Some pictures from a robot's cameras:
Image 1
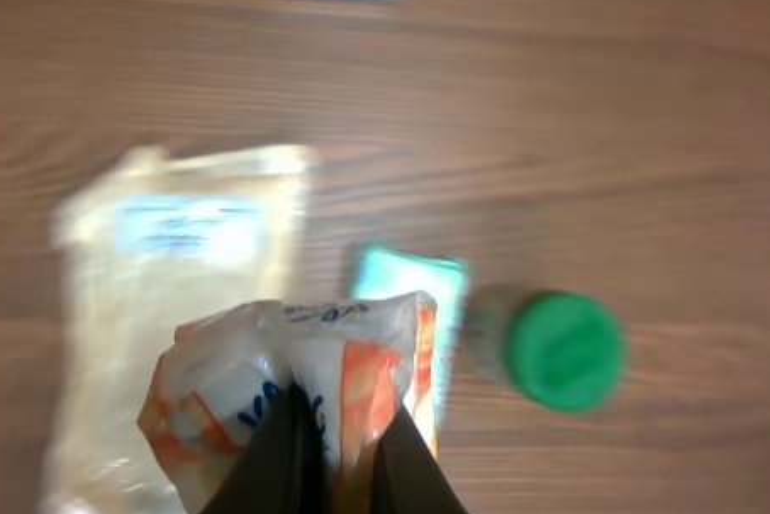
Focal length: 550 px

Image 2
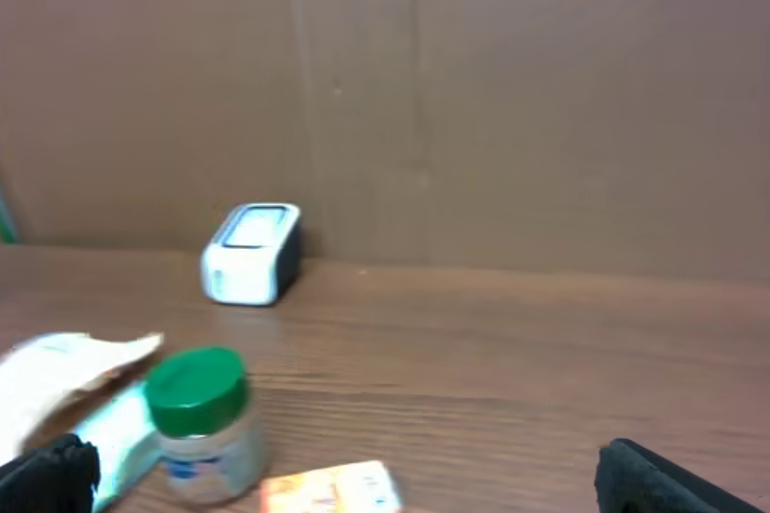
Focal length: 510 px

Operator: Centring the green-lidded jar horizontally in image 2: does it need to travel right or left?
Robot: Right.
